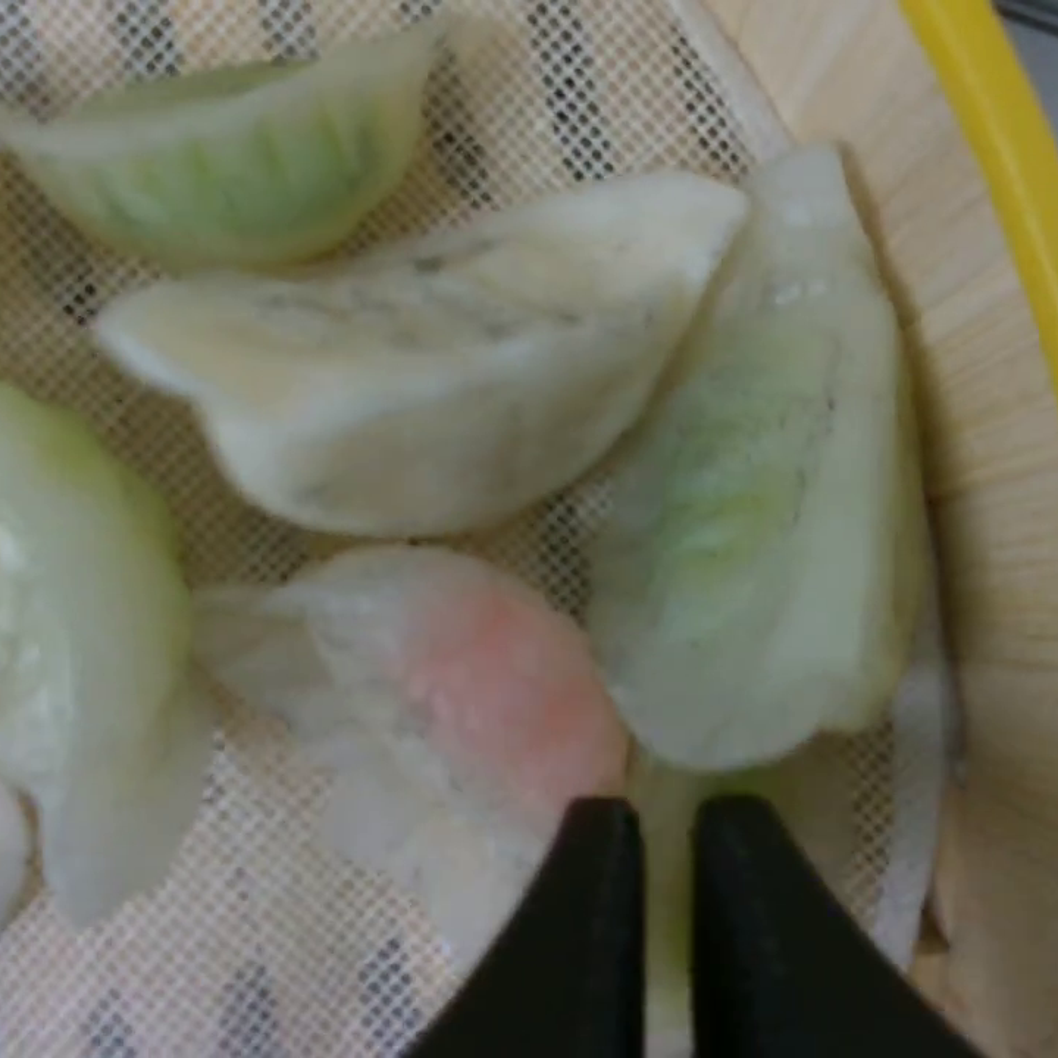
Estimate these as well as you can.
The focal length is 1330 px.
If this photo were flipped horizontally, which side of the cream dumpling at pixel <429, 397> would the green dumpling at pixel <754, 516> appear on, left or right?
left

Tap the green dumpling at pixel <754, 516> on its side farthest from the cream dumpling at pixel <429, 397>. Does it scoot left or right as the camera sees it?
left

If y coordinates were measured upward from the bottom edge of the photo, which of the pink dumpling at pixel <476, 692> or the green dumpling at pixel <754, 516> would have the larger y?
the green dumpling

